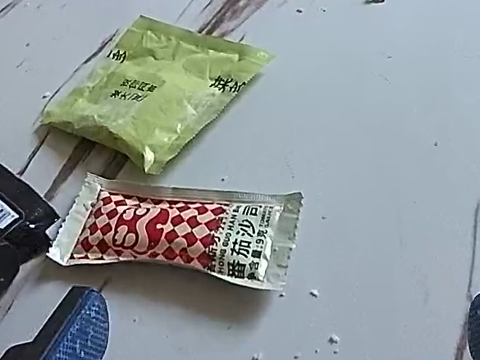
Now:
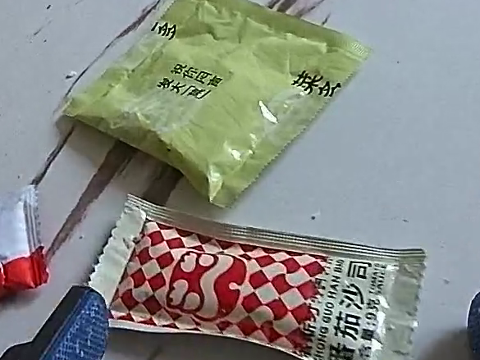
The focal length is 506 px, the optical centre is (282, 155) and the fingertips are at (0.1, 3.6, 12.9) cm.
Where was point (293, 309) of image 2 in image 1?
[201, 238]
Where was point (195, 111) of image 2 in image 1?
[136, 109]
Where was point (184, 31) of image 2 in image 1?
[131, 55]
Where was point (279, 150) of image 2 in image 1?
[196, 132]
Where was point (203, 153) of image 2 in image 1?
[140, 139]
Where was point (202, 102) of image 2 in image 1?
[141, 102]
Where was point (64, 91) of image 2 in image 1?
[41, 107]
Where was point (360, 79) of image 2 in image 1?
[264, 78]
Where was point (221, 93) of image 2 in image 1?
[155, 96]
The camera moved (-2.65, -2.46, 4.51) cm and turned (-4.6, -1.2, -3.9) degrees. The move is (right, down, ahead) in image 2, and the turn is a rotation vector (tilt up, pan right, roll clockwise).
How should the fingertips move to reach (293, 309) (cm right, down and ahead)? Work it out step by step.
Match in image 1: (201, 238)
Lens distortion: small
Without the rotation = (201, 238) rotated by (4.6, 1.2, 3.9) degrees = (209, 191)
Disparity in y = 191 - 309 = -118 px
Pixels from centre = 191 - 155 = 36 px
Depth = (focal length * move down - pixels from centre * move ahead) / disparity = (506 * (-2.46) - 36 * 4.51) / (-118) = (-1244.76 - 162.36) / (-118) = -1407.12 / (-118) = 11.9 cm
Right of the camera ≈ 0.3 cm
Down from the camera ≈ 3.8 cm
From the fingertips = (right, down, depth) - fingertips = (0.3, 3.8, 11.9) - (0.1, 3.6, 12.9) = (0.2, 0.2, -1.0) cm
Between the fingers? yes
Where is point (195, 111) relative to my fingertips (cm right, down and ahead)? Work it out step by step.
Match in image 1: (136, 109)
Lens distortion: small
Without the rotation = (136, 109) rotated by (4.6, 1.2, 3.9) degrees = (151, 58)
Disparity in y = 58 - 111 = -53 px
Pixels from centre = 58 - 155 = -97 px
Depth = (focal length * move down - pixels from centre * move ahead) / disparity = (506 * (-2.46) - (-97) * 4.51) / (-53) = (-1244.76 - (-437.47)) / (-53) = -807.29 / (-53) = 15.2 cm
Right of the camera = (x - centre x) * depth / focal length = (195 - 282) * 15.2 / 506 = -2.6 cm
Down from the camera = (y - centre y) * depth / focal length = (111 - 155) * 15.2 / 506 = -1.3 cm
From the fingertips = (right, down, depth) - fingertips = (-2.6, -1.3, 15.2) - (0.1, 3.6, 12.9) = (-2.7, -4.9, 2.3) cm
Between the fingers? no
